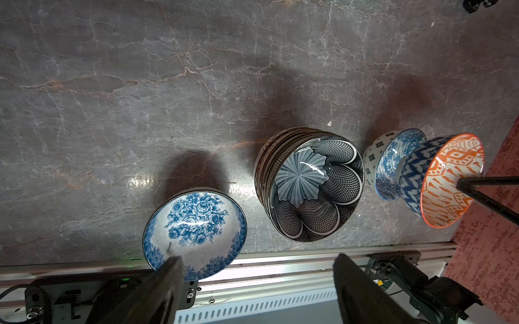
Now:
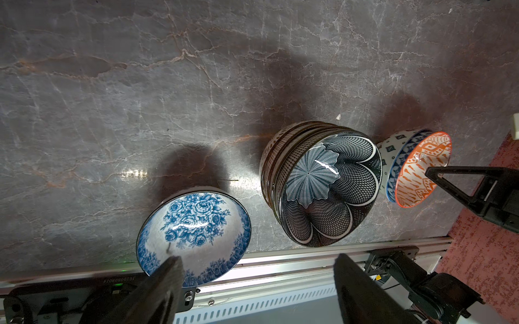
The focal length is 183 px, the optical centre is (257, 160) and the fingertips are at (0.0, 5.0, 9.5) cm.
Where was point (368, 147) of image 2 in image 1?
[350, 149]
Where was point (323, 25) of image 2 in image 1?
[311, 42]
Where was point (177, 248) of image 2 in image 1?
[179, 245]
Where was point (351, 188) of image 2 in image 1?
[338, 188]
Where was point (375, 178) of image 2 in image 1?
[358, 178]
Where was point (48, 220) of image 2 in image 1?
[66, 217]
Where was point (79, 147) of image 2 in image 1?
[95, 152]
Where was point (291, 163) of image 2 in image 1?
[278, 164]
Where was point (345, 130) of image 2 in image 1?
[327, 134]
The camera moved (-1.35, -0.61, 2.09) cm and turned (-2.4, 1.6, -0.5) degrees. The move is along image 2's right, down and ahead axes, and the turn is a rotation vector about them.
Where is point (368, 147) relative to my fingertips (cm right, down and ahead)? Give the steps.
In image 1: (350, 149)
Lens distortion: small
Without the rotation = (350, 149) rotated by (2.4, -1.6, 0.5) degrees = (344, 142)
Shift in x = 344 - 368 = -24 px
Pixels from centre = 344 - 257 = 87 px
Depth = (focal length * move right - pixels from centre * move ahead) / shift = (183 * (-1.35) - 87 * 2.09) / (-24) = (-247.05 - 181.83) / (-24) = -428.88 / (-24) = 17.9 cm
Right of the camera = (x - centre x) * depth / focal length = (368 - 257) * 17.9 / 183 = 10.9 cm
Down from the camera = (y - centre y) * depth / focal length = (147 - 160) * 17.9 / 183 = -1.3 cm
From the fingertips = (right, down, depth) - fingertips = (10.9, -1.3, 17.9) - (0.0, 5.0, 9.5) = (10.9, -6.3, 8.4) cm
Would closing now pinch that exact spot? no
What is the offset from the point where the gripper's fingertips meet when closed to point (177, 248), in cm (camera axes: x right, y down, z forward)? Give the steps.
In image 1: (179, 245)
Lens distortion: small
Without the rotation = (179, 245) rotated by (2.4, -1.6, 0.5) degrees = (174, 236)
Shift in y = 236 - 248 = -12 px
Pixels from centre = 236 - 160 = 76 px
Depth = (focal length * move down - pixels from centre * move ahead) / shift = (183 * (-0.61) - 76 * 2.09) / (-12) = (-111.63 - 158.84) / (-12) = -270.47 / (-12) = 22.5 cm
Right of the camera ≈ -9.9 cm
Down from the camera ≈ 10.2 cm
From the fingertips = (right, down, depth) - fingertips = (-9.9, 10.2, 22.5) - (0.0, 5.0, 9.5) = (-9.9, 5.2, 13.0) cm
Would closing now pinch that exact spot? no
